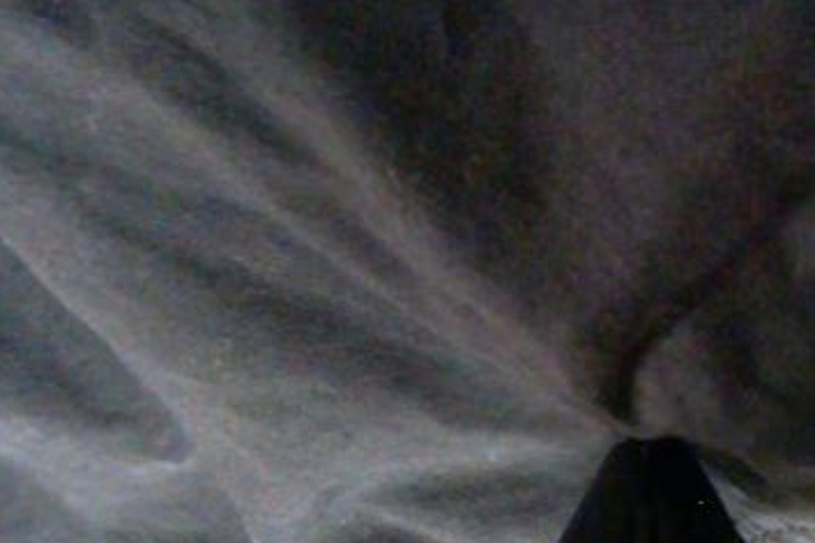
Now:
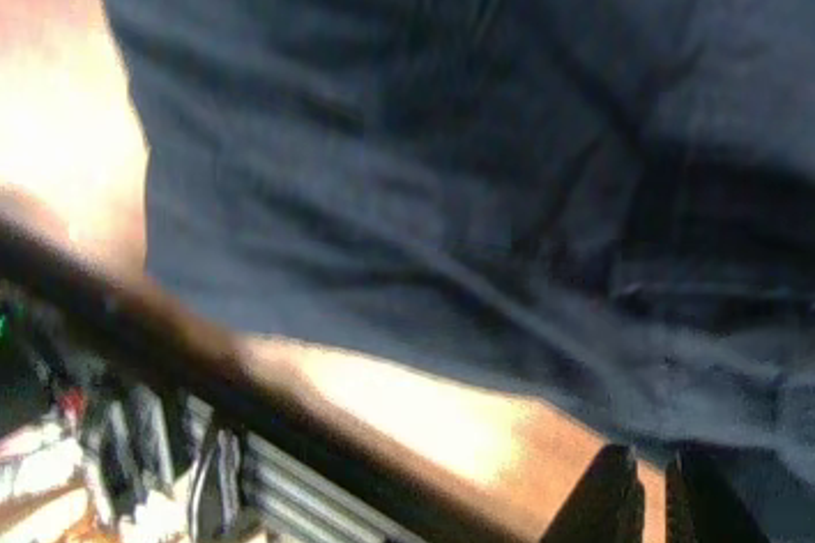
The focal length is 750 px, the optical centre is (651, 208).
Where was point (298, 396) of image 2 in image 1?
out of view
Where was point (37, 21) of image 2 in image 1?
out of view
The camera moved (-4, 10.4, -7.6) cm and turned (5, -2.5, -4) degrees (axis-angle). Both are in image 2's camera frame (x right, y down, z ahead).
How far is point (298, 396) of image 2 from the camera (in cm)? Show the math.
Match in image 1: out of view, so can't triangulate
Depth ≈ 34.5 cm
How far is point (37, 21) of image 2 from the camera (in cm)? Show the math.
Match in image 1: out of view, so can't triangulate
Depth ≈ 31.8 cm
